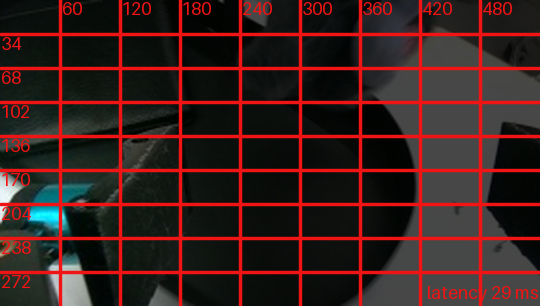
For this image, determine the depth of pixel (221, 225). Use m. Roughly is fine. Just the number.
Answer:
0.22
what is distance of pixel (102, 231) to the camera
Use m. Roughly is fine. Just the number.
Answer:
0.07
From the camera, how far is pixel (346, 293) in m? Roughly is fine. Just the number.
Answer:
0.20
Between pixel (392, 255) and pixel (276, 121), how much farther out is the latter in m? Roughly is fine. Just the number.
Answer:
0.06
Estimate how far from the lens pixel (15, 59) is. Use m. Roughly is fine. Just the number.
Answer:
0.26
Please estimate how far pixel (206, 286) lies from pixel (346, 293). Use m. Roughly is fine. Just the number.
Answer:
0.07
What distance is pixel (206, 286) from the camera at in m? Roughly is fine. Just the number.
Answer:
0.21
